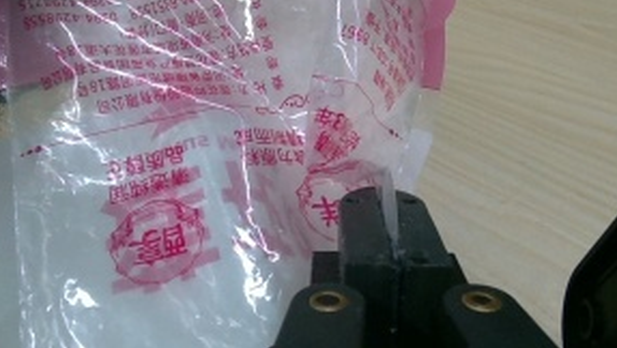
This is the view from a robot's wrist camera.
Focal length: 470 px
Question: is point (467, 314) closer than 1.3 inches to the camera
Answer: No.

Question: distance point (377, 256) and point (467, 314)
Tell me briefly.
Answer: Around 0.8 inches, point to point.

Question: Need the closer of point (562, 271) and point (517, 132) to the camera. Tell me briefly.
Answer: Point (562, 271) sits closer.

Question: how much further is point (482, 269) than point (377, 256) from the cam
Tell me briefly.
Answer: Around 5.9 inches deeper.

Question: I need the actual distance from point (446, 207) to point (482, 269), not the on-screen one. Tell me briefly.
Answer: About 1.7 inches, straight-line.

Question: Between point (517, 132) and point (562, 271), what's the distance? Tell me briefly.
Answer: That's roughly 3.8 inches.

Question: Depth estimate for point (521, 203), please. Tell me briefly.
Answer: I'd estimate 9.9 inches.

Question: camera to point (446, 207) distance pls
Tell me briefly.
Answer: The depth is 10.3 inches.

